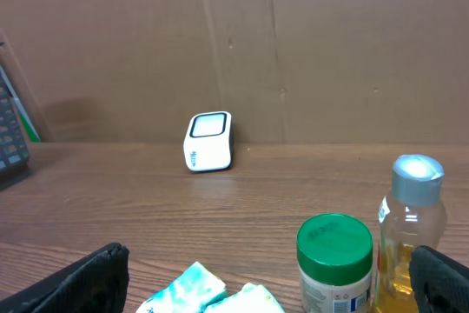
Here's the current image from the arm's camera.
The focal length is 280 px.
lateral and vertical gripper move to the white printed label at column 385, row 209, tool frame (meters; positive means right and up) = (0.079, -0.050)
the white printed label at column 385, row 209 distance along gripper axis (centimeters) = 9.8
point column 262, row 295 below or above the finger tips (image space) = below
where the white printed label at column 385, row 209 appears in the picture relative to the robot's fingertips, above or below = above
